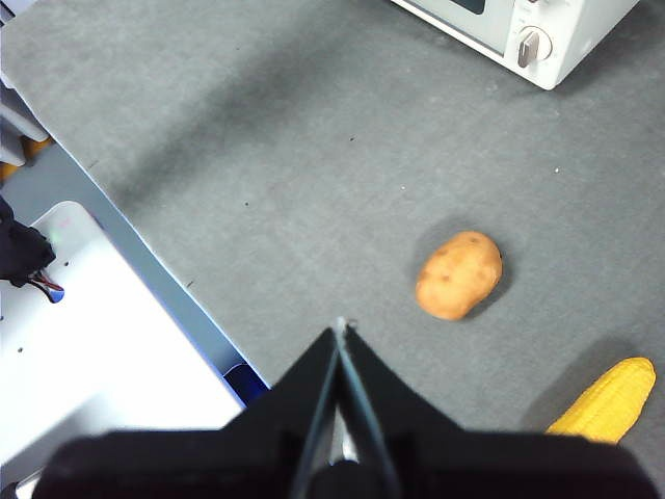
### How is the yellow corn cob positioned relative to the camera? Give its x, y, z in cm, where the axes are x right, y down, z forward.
21.3, 12.3, 37.8

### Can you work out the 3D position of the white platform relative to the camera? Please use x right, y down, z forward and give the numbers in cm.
-26.5, 10.2, 50.5

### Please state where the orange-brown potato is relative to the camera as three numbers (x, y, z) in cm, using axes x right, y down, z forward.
10.6, 2.3, 41.7

